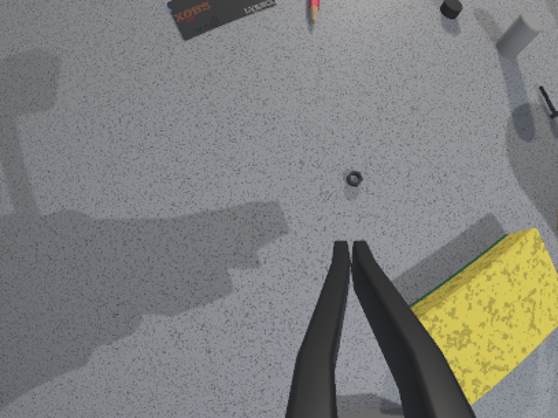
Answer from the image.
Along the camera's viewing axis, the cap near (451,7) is 256 mm out.
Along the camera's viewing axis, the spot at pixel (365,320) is 218 mm out.
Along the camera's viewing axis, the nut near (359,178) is 231 mm out.
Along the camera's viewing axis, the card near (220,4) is 264 mm out.
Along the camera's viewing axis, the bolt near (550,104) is 245 mm out.
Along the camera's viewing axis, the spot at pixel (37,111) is 245 mm out.
